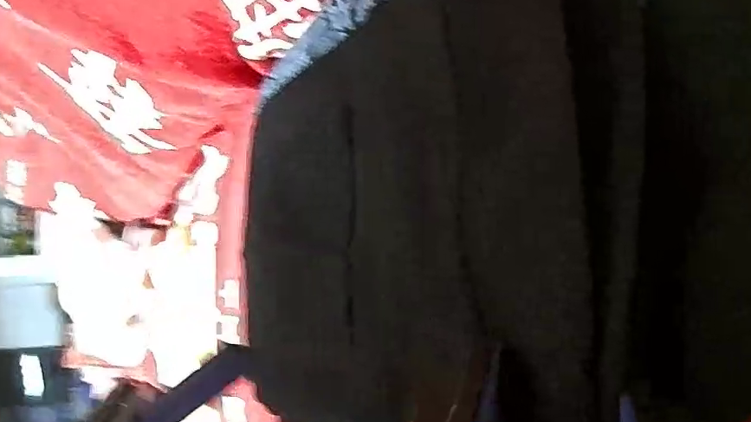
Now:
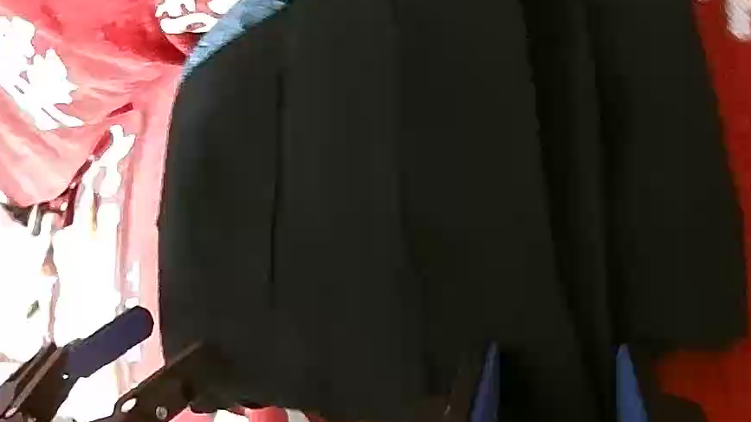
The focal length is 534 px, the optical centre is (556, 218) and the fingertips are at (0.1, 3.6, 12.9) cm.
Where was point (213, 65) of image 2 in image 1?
[284, 97]
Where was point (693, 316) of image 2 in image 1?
out of view
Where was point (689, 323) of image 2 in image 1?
out of view
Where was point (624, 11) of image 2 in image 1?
[695, 29]
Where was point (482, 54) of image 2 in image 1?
[537, 87]
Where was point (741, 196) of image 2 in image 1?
out of view
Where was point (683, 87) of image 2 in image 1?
out of view
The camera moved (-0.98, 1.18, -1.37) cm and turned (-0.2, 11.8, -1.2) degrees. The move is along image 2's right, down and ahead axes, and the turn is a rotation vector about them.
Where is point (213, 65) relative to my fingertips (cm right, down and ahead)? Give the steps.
Match in image 1: (284, 97)
Lens distortion: too large to triangulate
Depth by eye: about 22.5 cm
Right of the camera: about -17.7 cm
Down from the camera: about -7.9 cm
Offset = (right, down, depth) - fingertips = (-17.7, -7.9, 22.5) - (0.1, 3.6, 12.9) = (-17.8, -11.5, 9.6) cm
Would the fingertips close on that exact spot? no
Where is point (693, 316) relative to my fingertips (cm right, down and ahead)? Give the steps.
Match in image 1: out of view, so can't triangulate
Depth by eye: about 13.8 cm
Right of the camera: about 3.7 cm
Down from the camera: about 2.6 cm
Offset = (right, down, depth) - fingertips = (3.7, 2.6, 13.8) - (0.1, 3.6, 12.9) = (3.6, -1.0, 0.9) cm
Would the fingertips close on that exact spot? maybe
